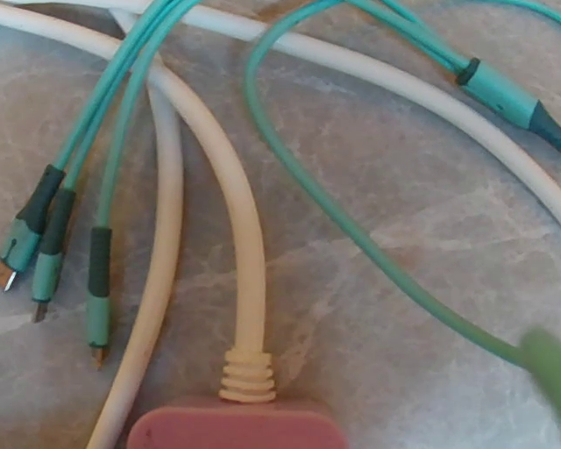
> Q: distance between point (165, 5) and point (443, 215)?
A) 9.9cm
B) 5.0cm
A
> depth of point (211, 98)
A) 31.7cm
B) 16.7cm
B
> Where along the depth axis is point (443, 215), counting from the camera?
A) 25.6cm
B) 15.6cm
B
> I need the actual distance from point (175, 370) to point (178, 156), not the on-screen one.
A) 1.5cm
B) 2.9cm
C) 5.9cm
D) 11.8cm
C
